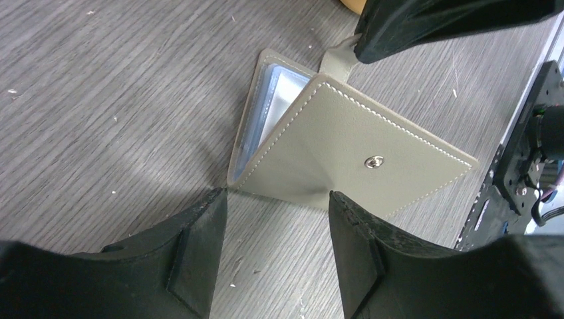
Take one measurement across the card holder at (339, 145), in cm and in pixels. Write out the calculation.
True span ≈ 12.1 cm
Edge pixels: (242, 116), (465, 173)
Span in the image = √((465 − 242)² + (173 − 116)²) = 230 px
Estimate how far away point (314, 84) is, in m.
0.103
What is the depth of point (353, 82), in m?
0.198
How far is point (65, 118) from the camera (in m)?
0.118
